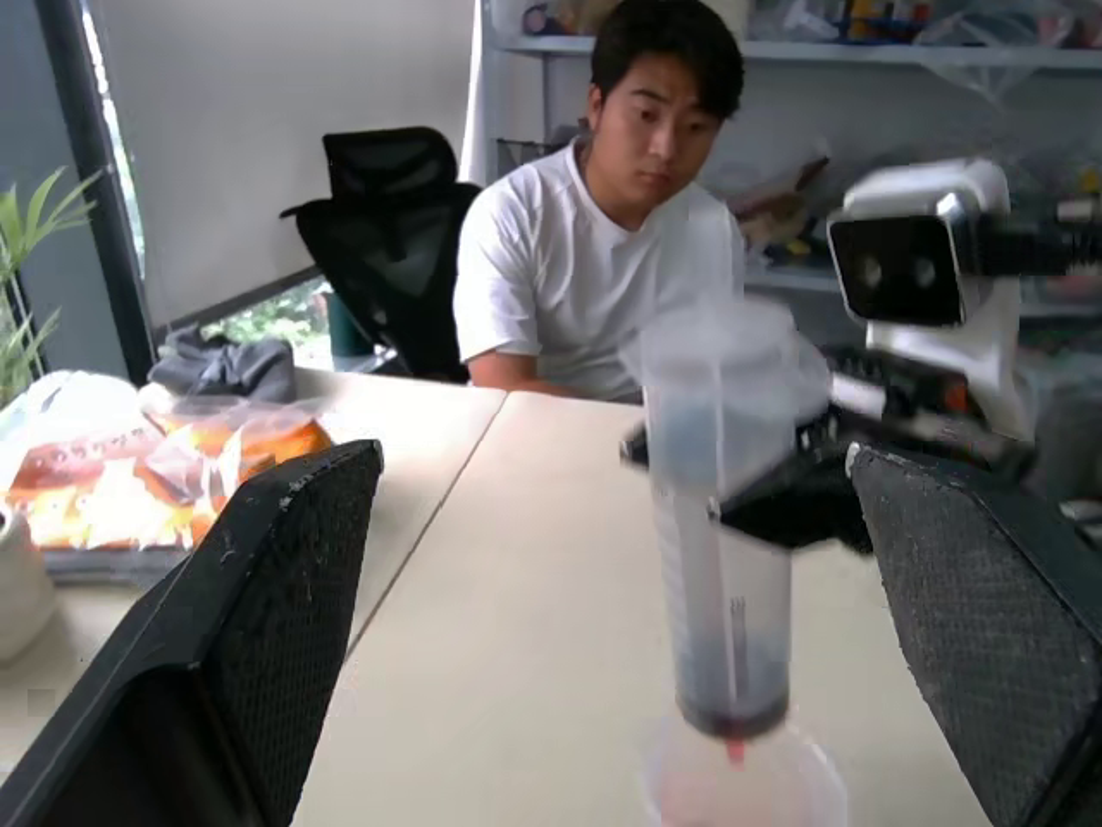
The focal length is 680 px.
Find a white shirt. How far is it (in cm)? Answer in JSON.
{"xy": [557, 285], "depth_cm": 99.5}
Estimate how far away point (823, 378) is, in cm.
17.8
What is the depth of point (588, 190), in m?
0.96
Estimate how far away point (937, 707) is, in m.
0.08
